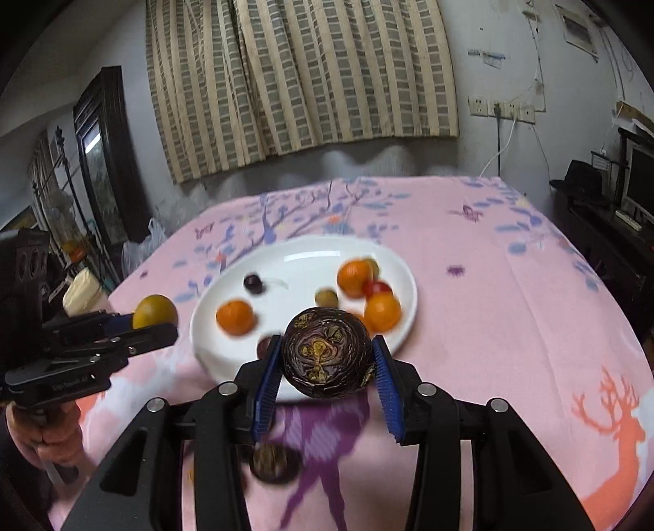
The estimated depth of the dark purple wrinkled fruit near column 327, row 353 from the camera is 10 cm.
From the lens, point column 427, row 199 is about 50 cm away.
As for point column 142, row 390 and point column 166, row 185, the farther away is point column 166, row 185.
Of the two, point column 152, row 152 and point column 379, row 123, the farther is point column 152, row 152.
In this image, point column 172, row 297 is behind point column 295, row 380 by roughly 27 cm.
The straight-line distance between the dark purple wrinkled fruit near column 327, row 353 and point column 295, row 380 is 2 cm.
